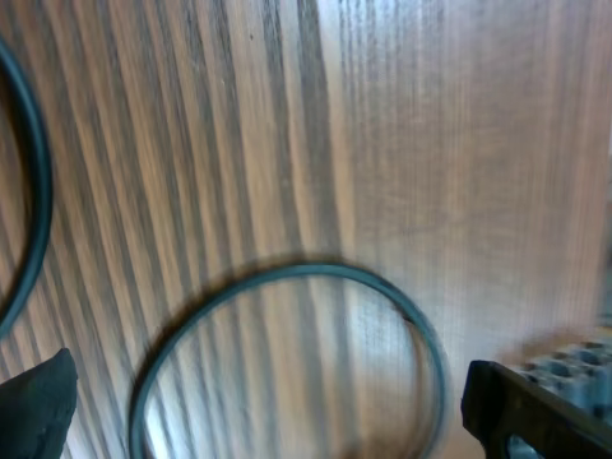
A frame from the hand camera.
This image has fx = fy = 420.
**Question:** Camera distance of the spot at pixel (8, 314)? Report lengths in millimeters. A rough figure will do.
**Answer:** 118

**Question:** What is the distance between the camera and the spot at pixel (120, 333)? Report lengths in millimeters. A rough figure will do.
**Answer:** 133

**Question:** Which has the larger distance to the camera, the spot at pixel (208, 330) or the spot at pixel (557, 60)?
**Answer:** spot at pixel (557, 60)

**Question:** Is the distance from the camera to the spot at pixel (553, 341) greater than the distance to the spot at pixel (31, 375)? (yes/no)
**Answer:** yes

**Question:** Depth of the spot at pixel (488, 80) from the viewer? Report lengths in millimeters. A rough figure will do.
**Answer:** 167

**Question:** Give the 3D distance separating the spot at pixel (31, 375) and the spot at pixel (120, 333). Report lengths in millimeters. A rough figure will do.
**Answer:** 58

